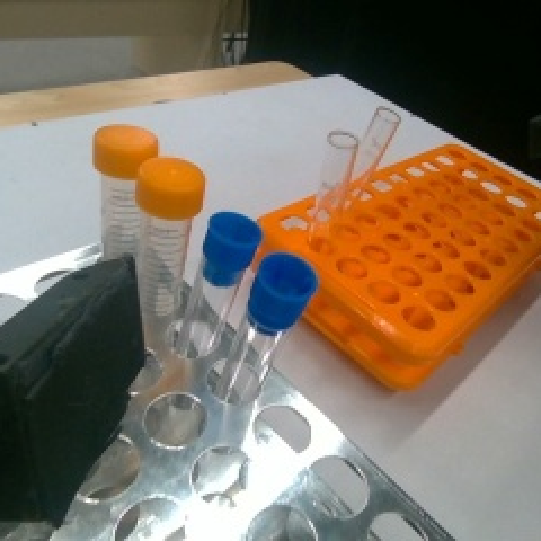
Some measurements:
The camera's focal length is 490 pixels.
The orange rack seen at column 449, row 231 to the blue cap seen at column 233, row 237, how far (mm)? Number only.
209

To pick up the blue cap seen at column 233, row 237, how wide is it across (mm)? Number only.
16

What's the camera depth reading for the blue cap seen at column 233, row 237 (mm)? Number only.
142

